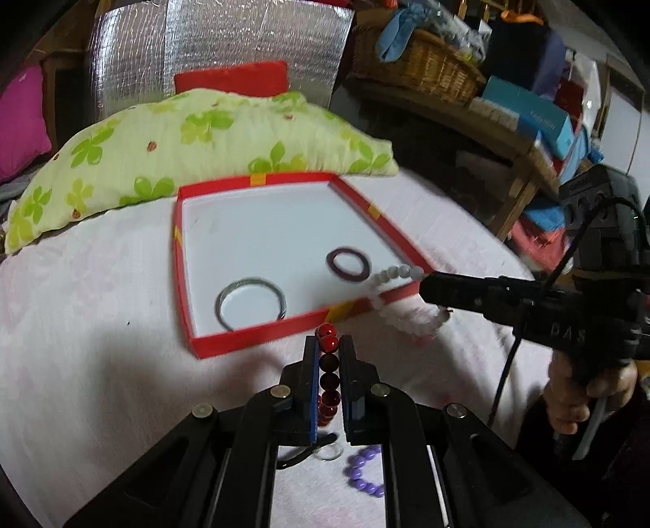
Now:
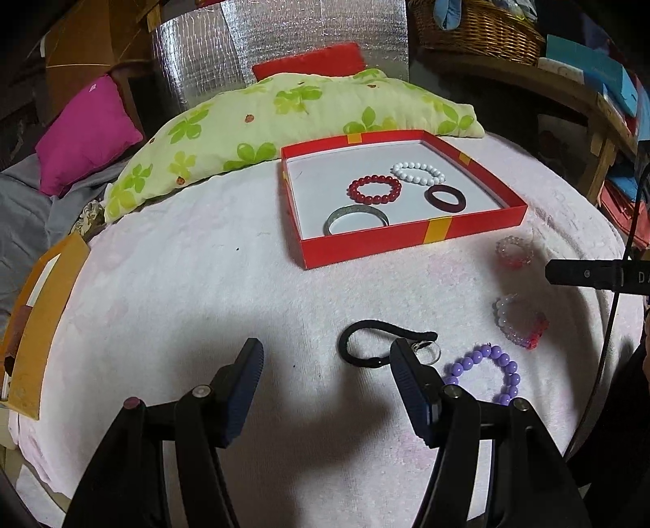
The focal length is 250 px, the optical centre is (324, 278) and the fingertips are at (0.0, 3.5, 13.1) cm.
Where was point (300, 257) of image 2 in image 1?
[190, 346]
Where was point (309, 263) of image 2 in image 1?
[201, 354]
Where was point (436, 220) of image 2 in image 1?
[336, 308]
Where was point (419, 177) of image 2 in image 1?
[322, 234]
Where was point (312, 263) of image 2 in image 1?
[204, 354]
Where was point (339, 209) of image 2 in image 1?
[233, 283]
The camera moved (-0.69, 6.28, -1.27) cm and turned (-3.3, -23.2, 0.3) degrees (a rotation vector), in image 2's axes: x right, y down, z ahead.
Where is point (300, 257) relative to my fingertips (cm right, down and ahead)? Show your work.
Same point in image 1: (190, 346)
Lens distortion: too large to triangulate
Depth by eye ≈ 23.5 cm
Right of the camera = (x - centre x) × depth / focal length = (300 - 324) × 23.5 / 250 = -2.3 cm
Down from the camera = (y - centre y) × depth / focal length = (257 - 278) × 23.5 / 250 = -2.0 cm
From the fingertips = (right, down, depth) - fingertips = (-2.3, -2.0, 23.5) - (0.0, 3.5, 13.1) = (-2.3, -5.5, 10.4) cm
Between the fingers? no
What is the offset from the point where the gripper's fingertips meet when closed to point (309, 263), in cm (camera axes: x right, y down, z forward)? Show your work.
Same point in image 1: (201, 354)
Lens distortion: too large to triangulate
Depth by eye ≈ 21.5 cm
Right of the camera = (x - centre x) × depth / focal length = (309 - 324) × 21.5 / 250 = -1.3 cm
Down from the camera = (y - centre y) × depth / focal length = (263 - 278) × 21.5 / 250 = -1.3 cm
From the fingertips = (right, down, depth) - fingertips = (-1.3, -1.3, 21.5) - (0.0, 3.5, 13.1) = (-1.3, -4.8, 8.4) cm
Between the fingers? no
